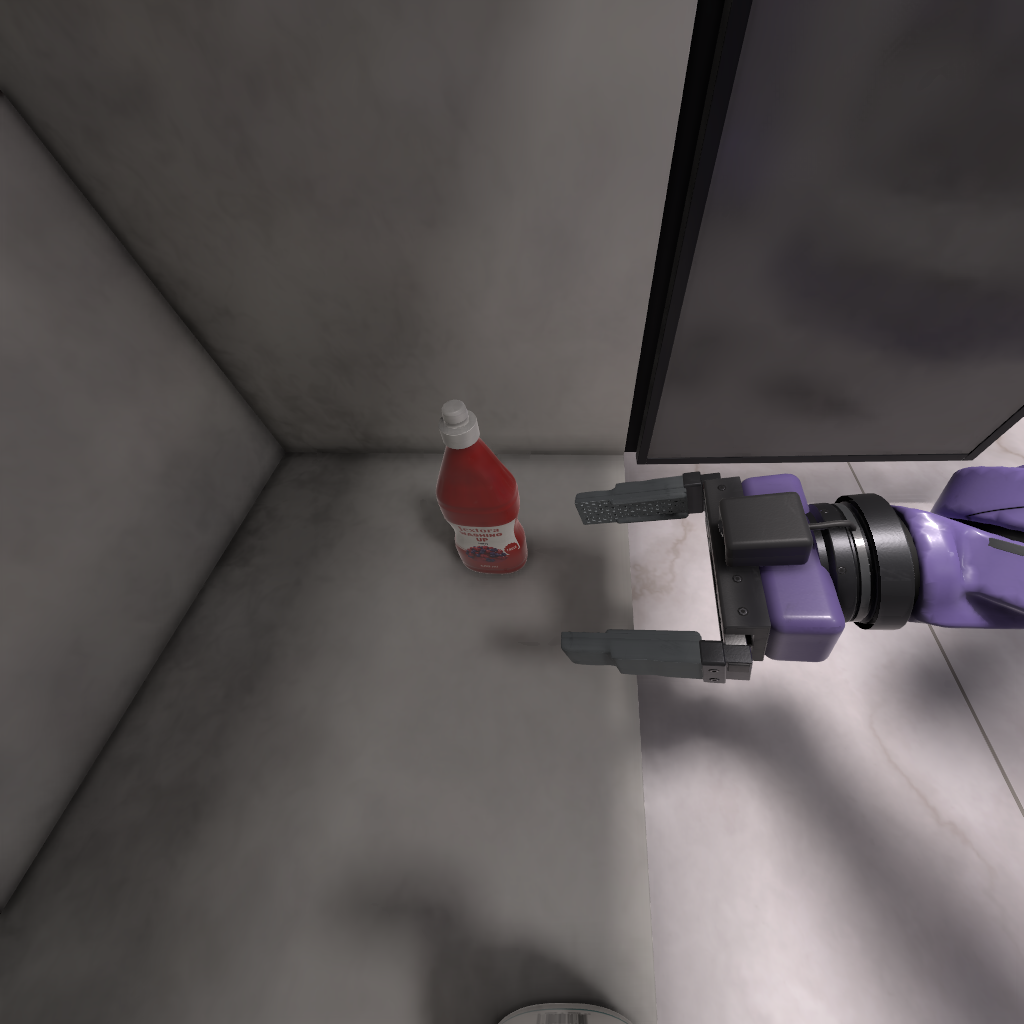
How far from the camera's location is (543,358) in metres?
0.448

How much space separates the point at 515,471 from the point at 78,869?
1.845ft

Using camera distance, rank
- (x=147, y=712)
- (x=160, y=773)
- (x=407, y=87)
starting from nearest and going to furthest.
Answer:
(x=407, y=87) < (x=160, y=773) < (x=147, y=712)

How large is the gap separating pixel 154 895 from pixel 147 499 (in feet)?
1.169

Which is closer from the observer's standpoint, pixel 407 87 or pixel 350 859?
pixel 407 87

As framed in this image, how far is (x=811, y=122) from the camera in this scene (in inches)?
10.86

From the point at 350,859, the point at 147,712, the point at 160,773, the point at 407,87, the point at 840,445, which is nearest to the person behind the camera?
the point at 407,87

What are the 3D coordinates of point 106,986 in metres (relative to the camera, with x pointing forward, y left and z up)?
(0.297, 0.300, -0.352)

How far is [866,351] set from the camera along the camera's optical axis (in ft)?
1.319

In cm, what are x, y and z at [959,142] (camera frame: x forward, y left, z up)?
(27.8, -31.0, 25.6)

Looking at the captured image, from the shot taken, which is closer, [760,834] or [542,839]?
[542,839]

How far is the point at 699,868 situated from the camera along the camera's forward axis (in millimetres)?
377

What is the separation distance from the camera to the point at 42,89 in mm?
312

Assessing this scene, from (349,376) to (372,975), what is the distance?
1.814ft

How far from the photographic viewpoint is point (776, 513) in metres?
0.196

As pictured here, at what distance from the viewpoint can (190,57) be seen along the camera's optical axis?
288 millimetres

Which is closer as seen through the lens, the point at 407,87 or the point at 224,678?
the point at 407,87

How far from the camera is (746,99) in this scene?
0.270 m

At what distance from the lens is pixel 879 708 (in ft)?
1.432

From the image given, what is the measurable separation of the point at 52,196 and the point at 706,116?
537 millimetres

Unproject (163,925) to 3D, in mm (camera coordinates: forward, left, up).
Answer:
(314, 273, -324)

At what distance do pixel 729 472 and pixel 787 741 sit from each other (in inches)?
15.08

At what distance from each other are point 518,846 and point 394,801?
111mm
